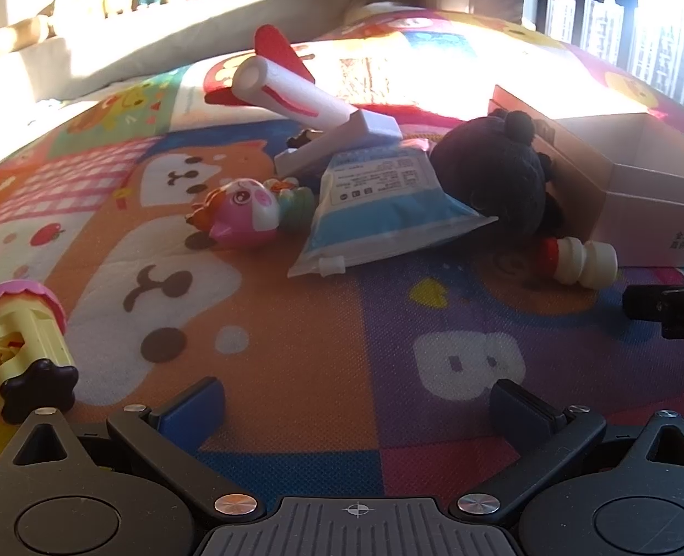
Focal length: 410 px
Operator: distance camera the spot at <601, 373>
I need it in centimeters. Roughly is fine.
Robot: 16 centimetres
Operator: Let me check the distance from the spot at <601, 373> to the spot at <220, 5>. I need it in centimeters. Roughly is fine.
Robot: 160 centimetres
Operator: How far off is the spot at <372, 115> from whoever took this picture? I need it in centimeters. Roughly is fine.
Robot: 24 centimetres
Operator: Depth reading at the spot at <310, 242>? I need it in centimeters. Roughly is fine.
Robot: 21 centimetres
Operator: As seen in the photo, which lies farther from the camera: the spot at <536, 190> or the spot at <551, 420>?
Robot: The spot at <536, 190>
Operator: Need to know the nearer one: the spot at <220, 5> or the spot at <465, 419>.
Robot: The spot at <465, 419>
